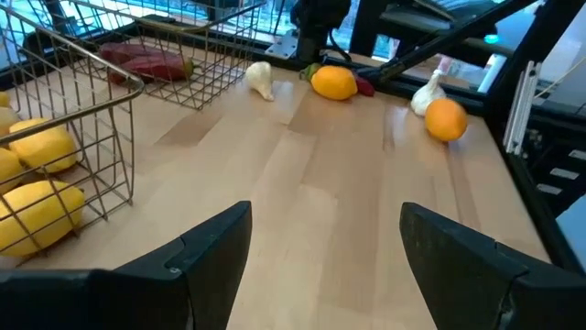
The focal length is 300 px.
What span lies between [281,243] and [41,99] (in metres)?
0.41

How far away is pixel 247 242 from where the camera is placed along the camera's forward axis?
0.10 m

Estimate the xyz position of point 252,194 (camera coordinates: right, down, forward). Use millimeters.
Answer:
(-49, 31, 333)

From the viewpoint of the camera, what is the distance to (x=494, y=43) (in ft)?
2.23

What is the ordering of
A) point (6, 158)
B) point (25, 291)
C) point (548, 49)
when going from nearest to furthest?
point (25, 291) → point (6, 158) → point (548, 49)

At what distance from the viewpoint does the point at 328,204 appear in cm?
33.7

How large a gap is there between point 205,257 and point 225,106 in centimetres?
42.1

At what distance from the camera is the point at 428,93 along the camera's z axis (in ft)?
1.69

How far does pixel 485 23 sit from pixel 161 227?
543 mm

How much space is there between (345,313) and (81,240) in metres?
0.24

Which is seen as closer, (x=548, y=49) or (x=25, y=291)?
(x=25, y=291)

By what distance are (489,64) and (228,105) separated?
65.7 cm

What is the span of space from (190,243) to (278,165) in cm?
30.4

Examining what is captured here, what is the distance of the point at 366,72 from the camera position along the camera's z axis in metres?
0.57

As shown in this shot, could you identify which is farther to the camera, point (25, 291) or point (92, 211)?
point (92, 211)

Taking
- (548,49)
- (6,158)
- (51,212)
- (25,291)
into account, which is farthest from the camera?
(548,49)

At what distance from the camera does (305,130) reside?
1.458ft

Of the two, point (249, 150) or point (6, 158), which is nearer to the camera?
point (6, 158)

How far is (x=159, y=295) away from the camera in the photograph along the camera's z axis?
0.05 m

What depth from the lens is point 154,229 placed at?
28.2cm

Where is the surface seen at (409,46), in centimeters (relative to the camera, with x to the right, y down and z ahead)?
(31.1, -33.0, 80.4)

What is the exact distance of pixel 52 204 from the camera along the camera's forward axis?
0.780ft

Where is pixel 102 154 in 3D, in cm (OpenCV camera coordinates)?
(-23.0, -1.5, 34.8)
